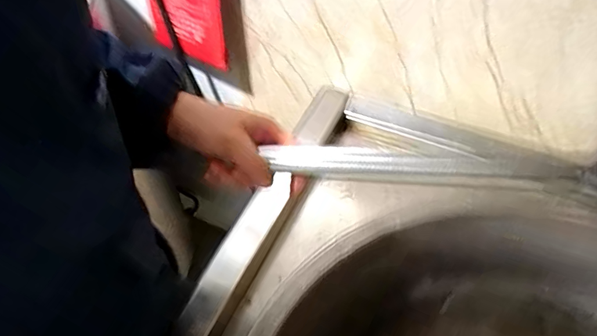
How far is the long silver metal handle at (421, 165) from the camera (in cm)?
33.8
